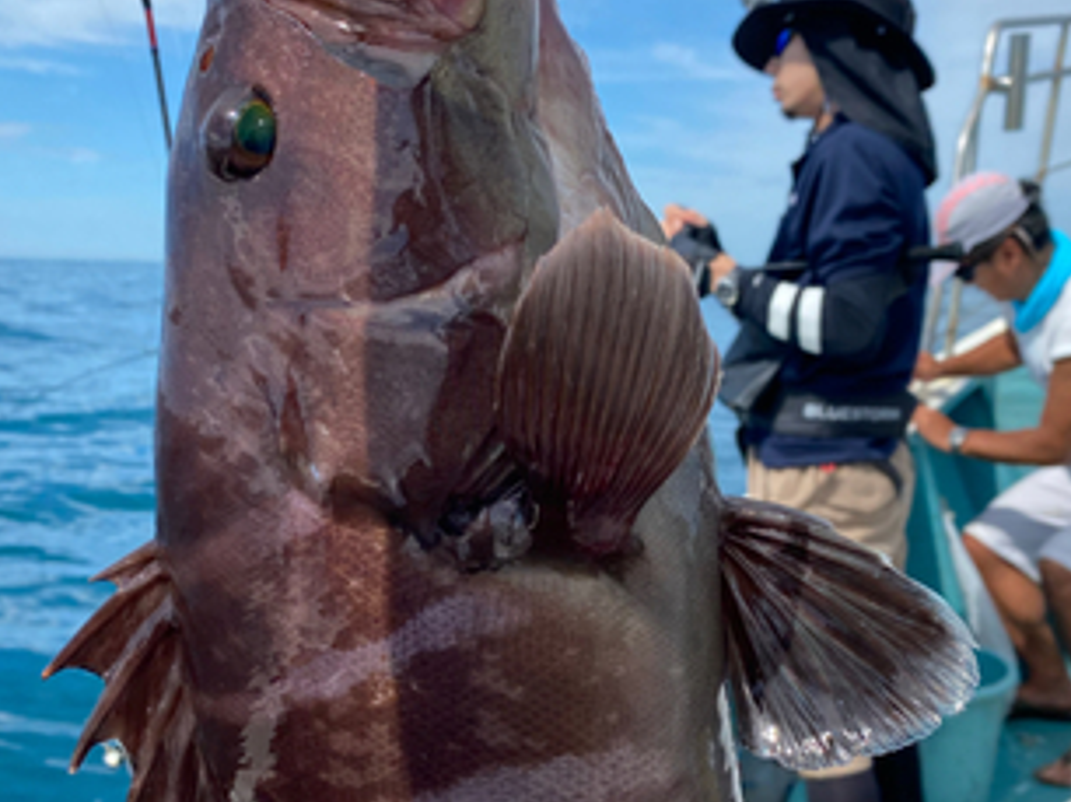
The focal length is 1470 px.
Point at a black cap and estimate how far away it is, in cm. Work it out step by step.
Position in the image: (838, 1)
Endpoints: (743, 19), (911, 12)
Size in the image = √((911 − 743)² + (19 − 12)²) = 168 px
Physical size ≈ 26.6 cm
Distance from the camera = focal length × physical size / size in the image = 1470 × 26.6 / 168 = 232.8 cm
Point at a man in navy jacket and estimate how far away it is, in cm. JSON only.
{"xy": [845, 390], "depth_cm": 244.5}
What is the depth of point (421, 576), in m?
0.974
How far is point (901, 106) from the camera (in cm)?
232.7
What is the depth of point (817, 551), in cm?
104.0
